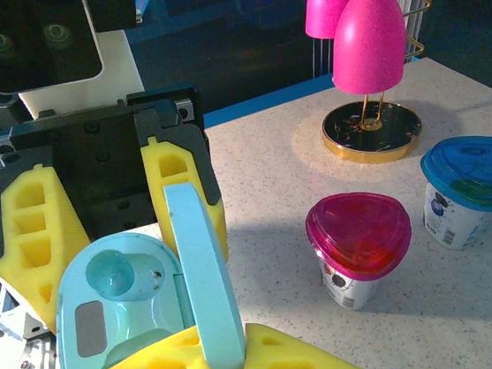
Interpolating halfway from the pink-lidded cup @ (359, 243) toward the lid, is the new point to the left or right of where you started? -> left
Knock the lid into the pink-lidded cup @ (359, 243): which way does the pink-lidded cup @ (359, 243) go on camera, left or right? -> right
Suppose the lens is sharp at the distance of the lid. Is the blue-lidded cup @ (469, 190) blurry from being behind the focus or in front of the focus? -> behind the focus
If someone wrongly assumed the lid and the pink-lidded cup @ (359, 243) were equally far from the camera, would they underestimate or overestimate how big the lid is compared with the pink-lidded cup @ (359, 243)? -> overestimate
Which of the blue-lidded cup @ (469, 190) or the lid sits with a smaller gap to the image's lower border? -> the lid
